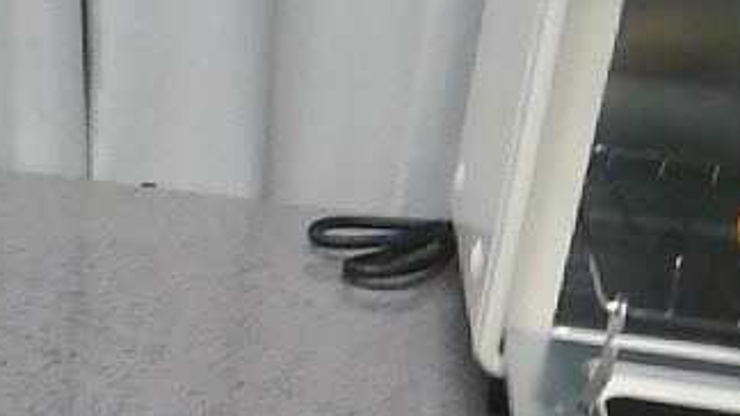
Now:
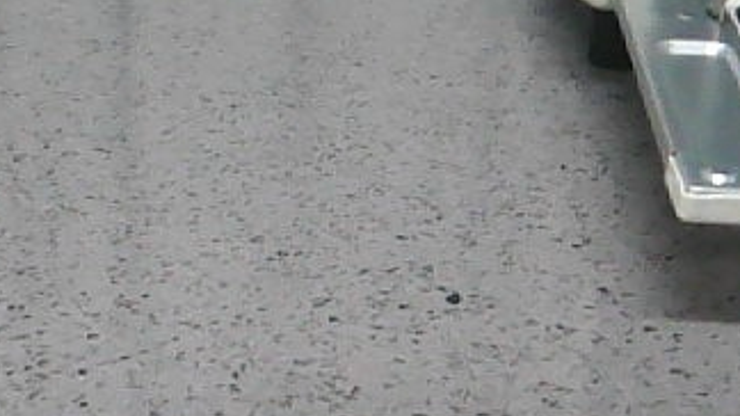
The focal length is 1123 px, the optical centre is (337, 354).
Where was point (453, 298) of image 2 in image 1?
out of view
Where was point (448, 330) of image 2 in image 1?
out of view
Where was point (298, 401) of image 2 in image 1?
out of view
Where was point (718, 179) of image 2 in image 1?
out of view
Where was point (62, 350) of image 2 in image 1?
out of view
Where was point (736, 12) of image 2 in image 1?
[605, 405]
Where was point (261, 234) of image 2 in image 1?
out of view
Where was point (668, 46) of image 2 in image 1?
out of view
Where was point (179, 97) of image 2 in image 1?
out of view
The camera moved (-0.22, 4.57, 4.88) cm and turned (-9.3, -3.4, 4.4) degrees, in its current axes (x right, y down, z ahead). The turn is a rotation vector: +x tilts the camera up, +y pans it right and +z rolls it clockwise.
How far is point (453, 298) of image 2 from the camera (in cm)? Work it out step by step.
In image 1: out of view, so can't triangulate
Depth ≈ 26.4 cm
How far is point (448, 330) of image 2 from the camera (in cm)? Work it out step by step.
In image 1: out of view, so can't triangulate
Depth ≈ 25.3 cm
